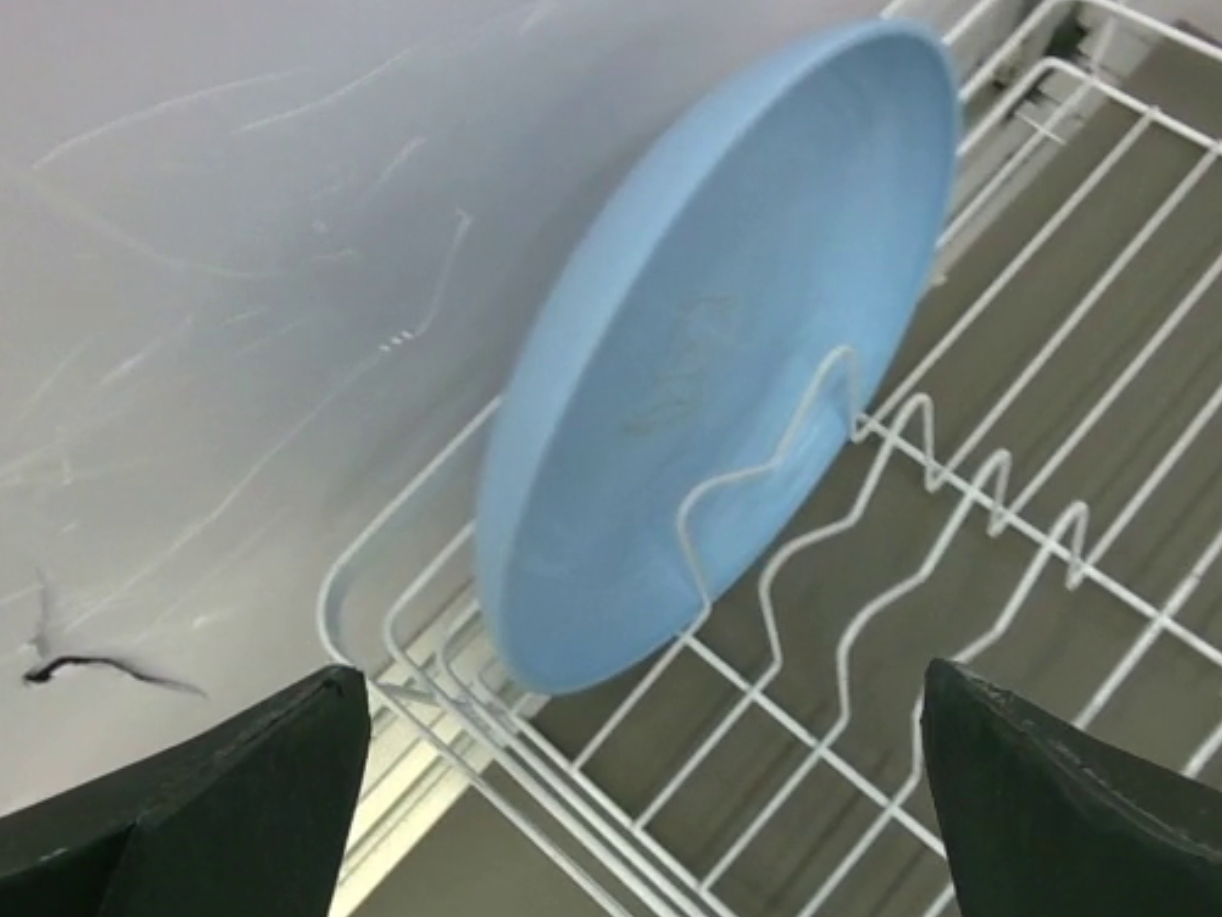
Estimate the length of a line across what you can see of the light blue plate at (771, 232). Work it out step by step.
Actual span: about 17.5 cm
Edge pixels: (485, 618), (940, 47)
Apparent span = sqrt((940 - 485)^2 + (618 - 47)^2) = 730 px
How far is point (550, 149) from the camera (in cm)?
25.2
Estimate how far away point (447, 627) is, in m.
0.34
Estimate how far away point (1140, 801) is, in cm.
8.9
